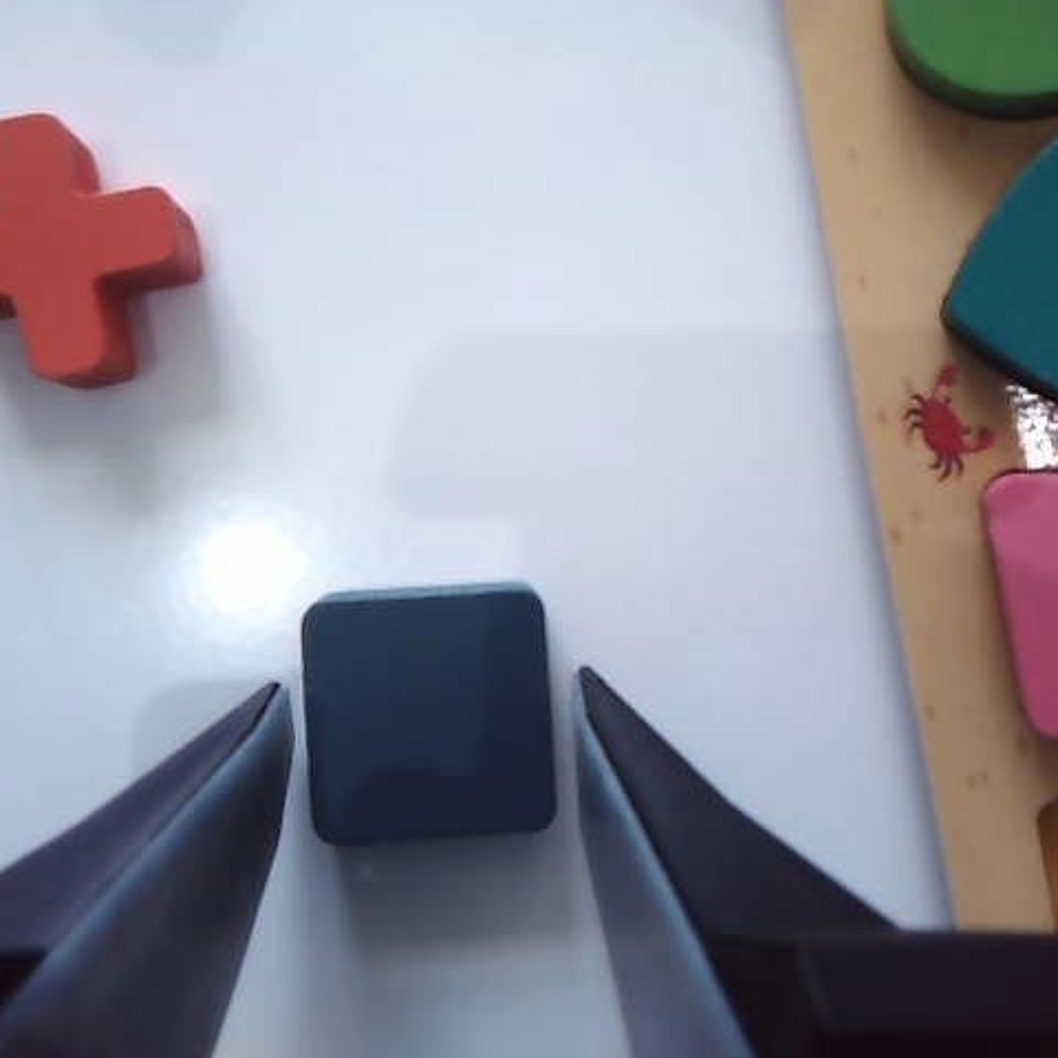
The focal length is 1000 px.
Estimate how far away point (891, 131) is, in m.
0.14
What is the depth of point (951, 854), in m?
0.14
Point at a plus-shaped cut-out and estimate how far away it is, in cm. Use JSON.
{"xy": [58, 258], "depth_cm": 14.1}
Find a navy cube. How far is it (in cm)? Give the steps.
Position in the image: (424, 677)
Edges: (420, 590), (435, 836)
Size in the image = √((435 − 420)² + (836 − 590)²) = 246 px
Physical size ≈ 3.5 cm
Depth = focal length × physical size / size in the image = 1000 × 3.5 / 246 = 14.2 cm
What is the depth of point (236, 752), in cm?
10.4
